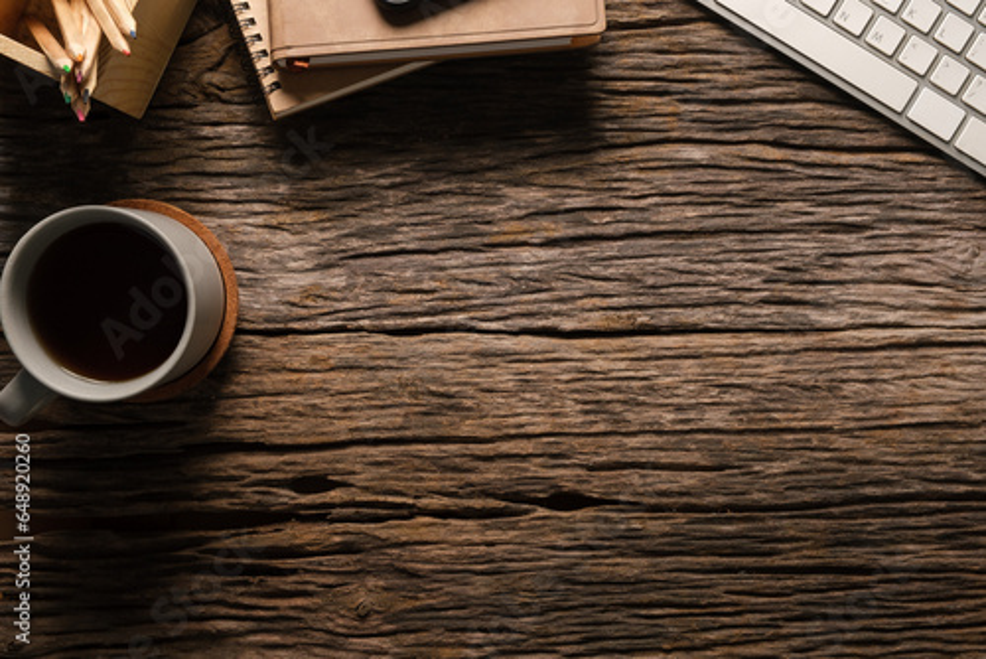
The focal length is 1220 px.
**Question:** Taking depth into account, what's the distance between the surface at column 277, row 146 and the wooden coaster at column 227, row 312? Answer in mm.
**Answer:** 88

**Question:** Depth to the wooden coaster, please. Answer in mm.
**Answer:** 608

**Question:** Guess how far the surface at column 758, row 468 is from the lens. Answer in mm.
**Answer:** 619

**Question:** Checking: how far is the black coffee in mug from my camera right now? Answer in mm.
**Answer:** 587

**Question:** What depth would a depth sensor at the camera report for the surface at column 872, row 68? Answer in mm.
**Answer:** 598

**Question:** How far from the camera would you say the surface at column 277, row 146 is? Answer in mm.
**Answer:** 621

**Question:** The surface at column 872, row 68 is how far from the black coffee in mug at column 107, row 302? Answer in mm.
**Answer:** 388

